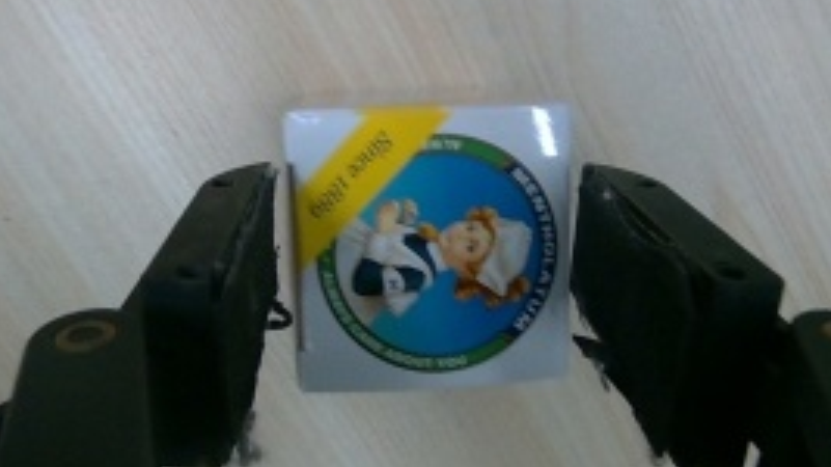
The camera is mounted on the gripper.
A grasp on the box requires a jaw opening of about 1.6 inches.
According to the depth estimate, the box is 4.0 inches from the camera.
